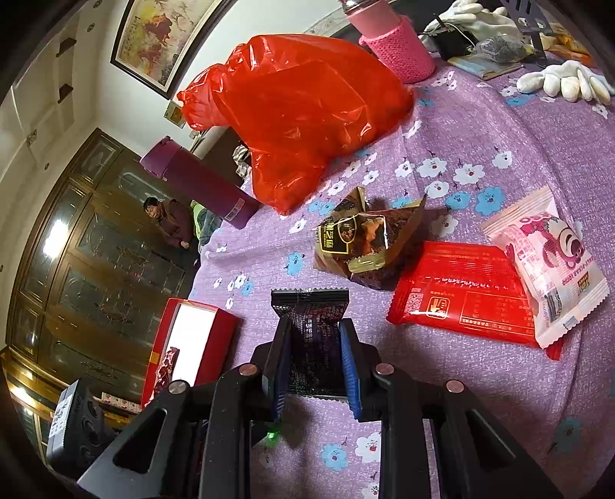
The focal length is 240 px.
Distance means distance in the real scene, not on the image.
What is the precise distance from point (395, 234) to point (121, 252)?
3.273 meters

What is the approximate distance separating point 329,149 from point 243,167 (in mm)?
1223

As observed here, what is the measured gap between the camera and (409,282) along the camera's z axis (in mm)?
140

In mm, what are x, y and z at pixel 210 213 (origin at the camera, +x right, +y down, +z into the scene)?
(-827, -415, 1743)

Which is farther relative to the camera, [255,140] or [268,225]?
[268,225]

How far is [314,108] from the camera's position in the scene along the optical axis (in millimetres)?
234

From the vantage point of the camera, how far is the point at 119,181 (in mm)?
2234

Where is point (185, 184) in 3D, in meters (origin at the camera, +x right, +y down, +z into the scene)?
(-0.208, -0.129, 0.326)

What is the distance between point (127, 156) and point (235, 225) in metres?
3.442

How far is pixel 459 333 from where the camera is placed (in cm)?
11.5

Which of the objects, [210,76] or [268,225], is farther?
[268,225]

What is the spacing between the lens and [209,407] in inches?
2.50

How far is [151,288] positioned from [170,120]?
6.840 feet

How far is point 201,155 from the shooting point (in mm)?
1187

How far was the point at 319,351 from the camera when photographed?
11.3 cm

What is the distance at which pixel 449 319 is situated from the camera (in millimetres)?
110

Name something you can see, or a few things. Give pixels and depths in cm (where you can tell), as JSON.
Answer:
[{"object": "pink packet", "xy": [554, 265]}, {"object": "flat red packet", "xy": [461, 292], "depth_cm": 11.2}, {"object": "dark snack packet", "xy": [311, 326], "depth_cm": 11.9}, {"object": "gold-brown packet", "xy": [358, 246], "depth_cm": 16.4}]
